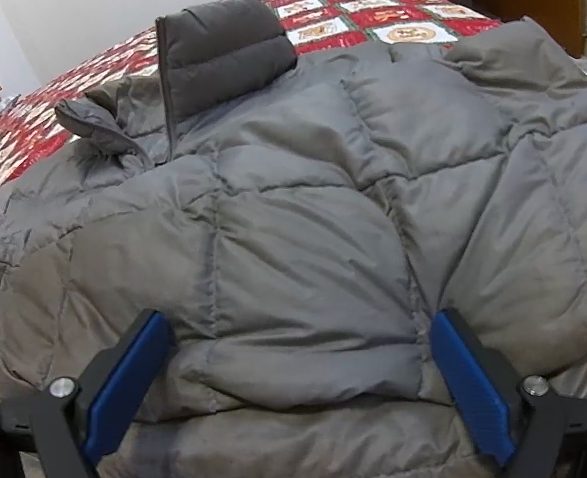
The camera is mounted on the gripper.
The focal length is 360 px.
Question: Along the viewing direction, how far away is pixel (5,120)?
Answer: 35.3 inches

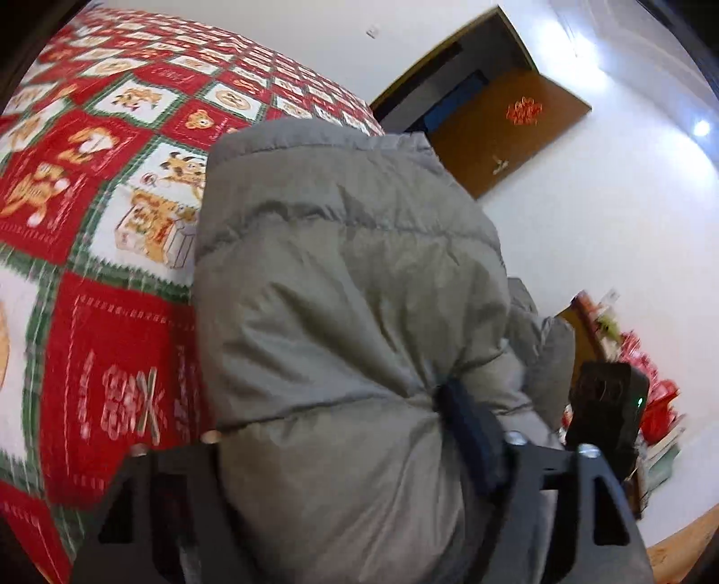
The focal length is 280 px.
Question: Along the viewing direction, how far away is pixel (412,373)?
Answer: 3.6 inches

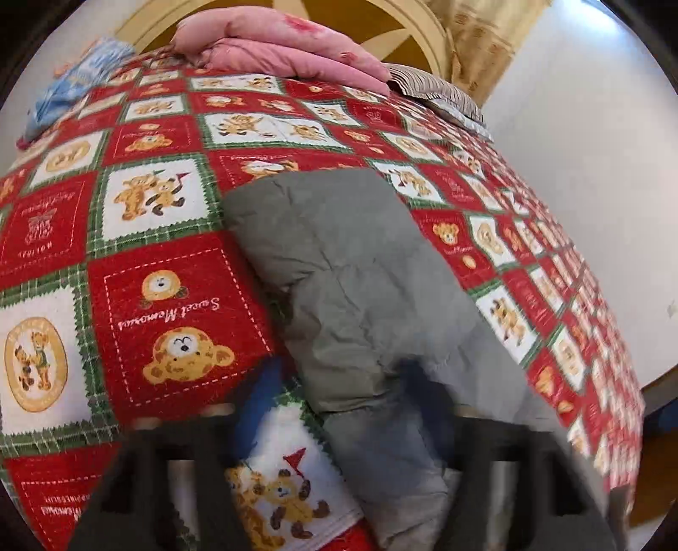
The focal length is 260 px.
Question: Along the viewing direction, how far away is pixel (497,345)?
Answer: 6.1 inches

